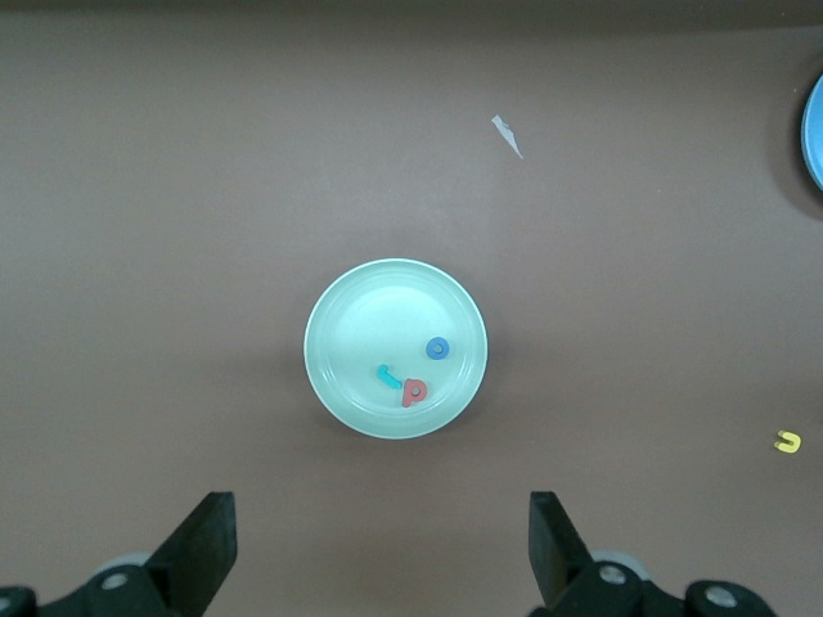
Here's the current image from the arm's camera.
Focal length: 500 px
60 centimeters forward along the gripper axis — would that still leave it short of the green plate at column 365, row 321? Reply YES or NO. NO.
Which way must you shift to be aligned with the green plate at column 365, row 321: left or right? Left.
